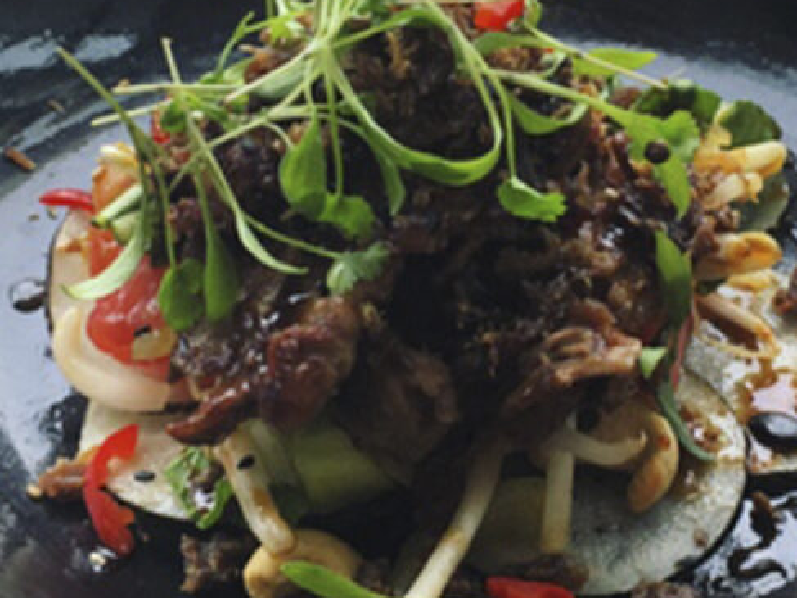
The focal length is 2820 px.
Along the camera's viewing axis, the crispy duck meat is 44.7 centimeters out.
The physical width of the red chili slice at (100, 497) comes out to 0.8 centimeters.
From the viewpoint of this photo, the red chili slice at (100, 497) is 43.4 centimeters away.
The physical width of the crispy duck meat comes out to 8.5 centimeters.
